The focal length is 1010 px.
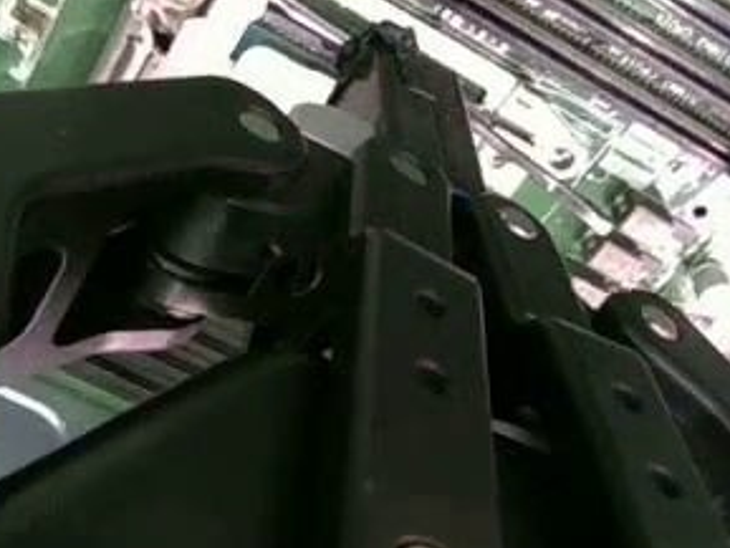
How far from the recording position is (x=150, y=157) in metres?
0.099

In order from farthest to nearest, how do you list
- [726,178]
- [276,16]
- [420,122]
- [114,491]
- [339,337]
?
[726,178] → [276,16] → [420,122] → [339,337] → [114,491]

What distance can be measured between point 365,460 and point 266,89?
12.8cm

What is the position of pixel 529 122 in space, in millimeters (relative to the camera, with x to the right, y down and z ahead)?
(33, -30, 199)

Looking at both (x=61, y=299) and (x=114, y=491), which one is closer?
(x=114, y=491)

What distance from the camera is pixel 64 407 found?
9.85 inches

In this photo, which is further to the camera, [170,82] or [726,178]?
[726,178]

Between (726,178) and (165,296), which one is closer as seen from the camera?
(165,296)

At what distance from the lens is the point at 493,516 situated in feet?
0.250

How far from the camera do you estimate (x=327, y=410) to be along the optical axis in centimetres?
8.5

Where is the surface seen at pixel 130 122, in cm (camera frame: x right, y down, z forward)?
(-2.4, -1.6, 10.2)

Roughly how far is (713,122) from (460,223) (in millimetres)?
93

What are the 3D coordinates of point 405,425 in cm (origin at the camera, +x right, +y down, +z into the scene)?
(0.3, 1.2, 7.9)

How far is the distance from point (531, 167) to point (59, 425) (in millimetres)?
130

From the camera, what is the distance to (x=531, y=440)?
3.87 inches

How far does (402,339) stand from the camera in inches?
3.49

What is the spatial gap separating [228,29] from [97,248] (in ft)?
0.303

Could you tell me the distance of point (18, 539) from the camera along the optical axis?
0.065 m

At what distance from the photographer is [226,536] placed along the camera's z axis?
0.239ft

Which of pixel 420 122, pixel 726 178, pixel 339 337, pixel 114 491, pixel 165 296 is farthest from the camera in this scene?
pixel 726 178

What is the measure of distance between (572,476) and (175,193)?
0.158 ft

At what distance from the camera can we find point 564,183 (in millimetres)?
209

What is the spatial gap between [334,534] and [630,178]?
0.506 feet
